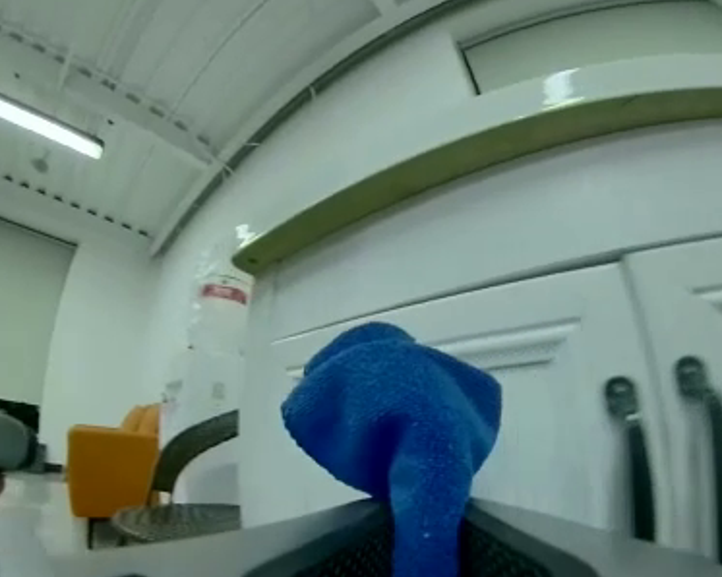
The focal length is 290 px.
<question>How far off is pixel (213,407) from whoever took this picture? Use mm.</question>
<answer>Approximately 954 mm.</answer>
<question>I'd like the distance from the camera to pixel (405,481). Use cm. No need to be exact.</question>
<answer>Close to 8 cm.</answer>
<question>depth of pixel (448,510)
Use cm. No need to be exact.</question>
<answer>Roughly 7 cm.</answer>
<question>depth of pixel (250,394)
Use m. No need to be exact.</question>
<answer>The depth is 0.29 m.</answer>
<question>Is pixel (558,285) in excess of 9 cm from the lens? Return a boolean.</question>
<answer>true</answer>
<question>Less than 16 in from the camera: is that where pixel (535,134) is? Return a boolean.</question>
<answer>true</answer>
